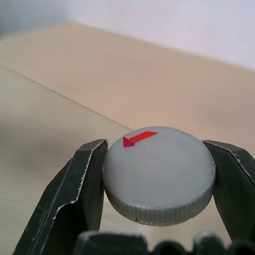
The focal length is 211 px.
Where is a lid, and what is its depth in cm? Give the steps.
Location: (159, 174)
Edges: (102, 176), (215, 176)
Span in the image = 215 - 102 = 113 px
Actual span ~ 4.5 cm
Distance from the camera = focal length * actual span / span in the image = 211 * 4.5 / 113 = 8.4 cm
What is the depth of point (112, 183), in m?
0.081
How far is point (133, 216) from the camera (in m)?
0.074
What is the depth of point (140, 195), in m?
0.075
